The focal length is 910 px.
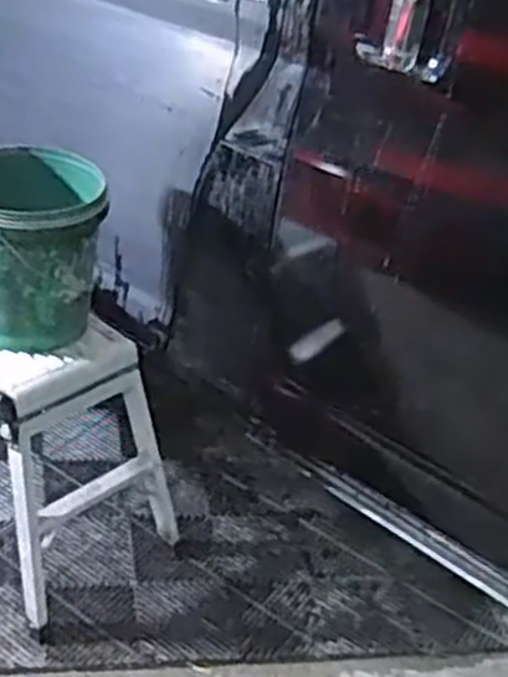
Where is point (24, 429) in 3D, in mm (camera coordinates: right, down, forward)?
(-434, 171, 1694)

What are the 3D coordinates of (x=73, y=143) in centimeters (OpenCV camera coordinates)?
(-41.9, -45.3, 210.2)

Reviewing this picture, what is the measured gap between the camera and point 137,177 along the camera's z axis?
1.98 metres

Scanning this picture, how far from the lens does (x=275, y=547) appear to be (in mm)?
2118

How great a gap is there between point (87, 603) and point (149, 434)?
0.38m

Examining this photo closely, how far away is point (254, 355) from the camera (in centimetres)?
220.8

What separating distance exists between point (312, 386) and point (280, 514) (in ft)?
1.10

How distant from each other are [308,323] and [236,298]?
0.926 feet

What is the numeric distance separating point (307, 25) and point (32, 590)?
47.15 inches

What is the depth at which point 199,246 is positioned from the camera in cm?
199.4

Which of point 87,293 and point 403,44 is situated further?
point 87,293

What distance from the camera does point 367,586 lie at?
2078 millimetres

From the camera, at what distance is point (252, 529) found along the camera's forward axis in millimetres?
2154

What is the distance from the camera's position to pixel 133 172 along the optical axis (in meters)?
2.00

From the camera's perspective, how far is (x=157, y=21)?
6.001 feet

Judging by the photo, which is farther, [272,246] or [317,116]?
[272,246]

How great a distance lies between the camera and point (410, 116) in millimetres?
1555

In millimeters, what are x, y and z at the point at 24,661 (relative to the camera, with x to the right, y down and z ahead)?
(-460, 648, 1787)

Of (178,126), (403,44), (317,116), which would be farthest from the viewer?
(178,126)

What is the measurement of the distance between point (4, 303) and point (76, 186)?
265 millimetres

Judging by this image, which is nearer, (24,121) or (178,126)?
(178,126)

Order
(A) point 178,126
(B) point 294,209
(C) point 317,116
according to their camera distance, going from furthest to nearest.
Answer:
(B) point 294,209 > (A) point 178,126 > (C) point 317,116

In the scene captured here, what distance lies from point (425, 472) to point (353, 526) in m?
0.23
